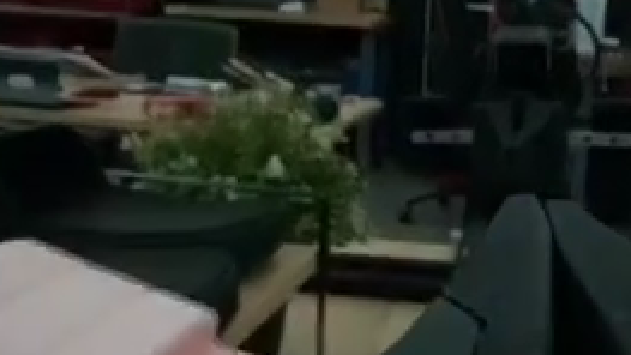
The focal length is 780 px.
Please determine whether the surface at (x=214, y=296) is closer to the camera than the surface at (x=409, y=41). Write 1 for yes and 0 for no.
1

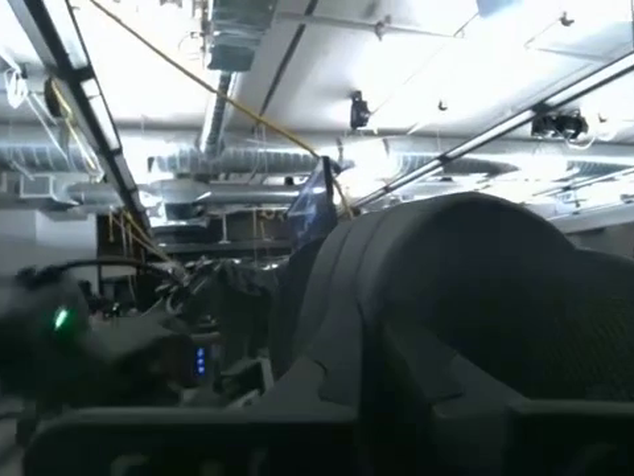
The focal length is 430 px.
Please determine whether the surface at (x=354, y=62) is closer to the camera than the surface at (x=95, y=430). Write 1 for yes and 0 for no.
0

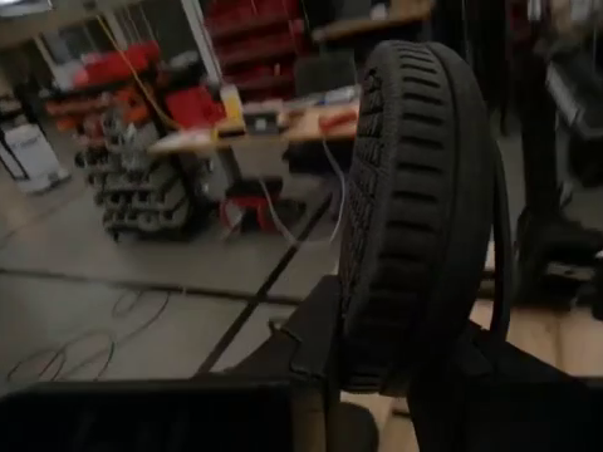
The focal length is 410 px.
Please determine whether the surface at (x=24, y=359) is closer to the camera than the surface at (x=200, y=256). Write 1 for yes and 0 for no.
1

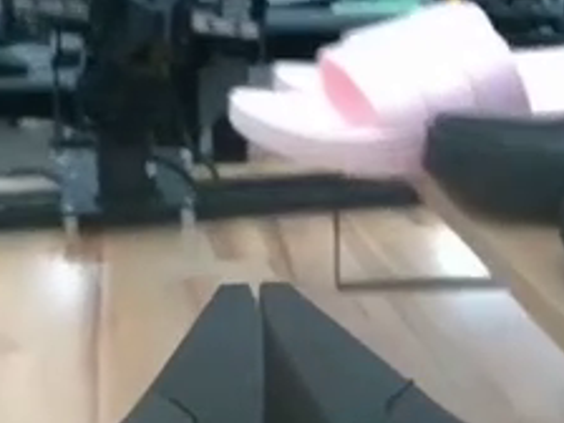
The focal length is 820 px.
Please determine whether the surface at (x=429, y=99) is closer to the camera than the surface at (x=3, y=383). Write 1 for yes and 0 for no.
1

